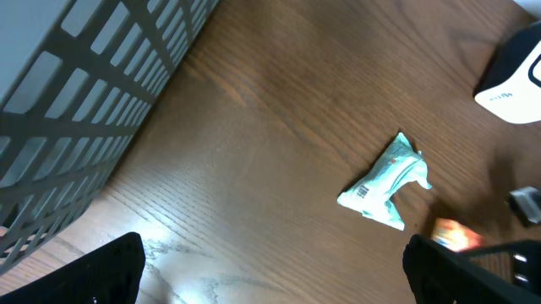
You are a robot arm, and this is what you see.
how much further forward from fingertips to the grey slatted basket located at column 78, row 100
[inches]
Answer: 2.7 inches
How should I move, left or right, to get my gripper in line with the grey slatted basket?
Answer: Left
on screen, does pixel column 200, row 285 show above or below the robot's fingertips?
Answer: Below
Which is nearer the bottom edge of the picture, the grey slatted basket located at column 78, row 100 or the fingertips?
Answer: The fingertips
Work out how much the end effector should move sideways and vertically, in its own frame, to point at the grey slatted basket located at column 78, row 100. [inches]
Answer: 4.0 inches left / 1.4 inches up
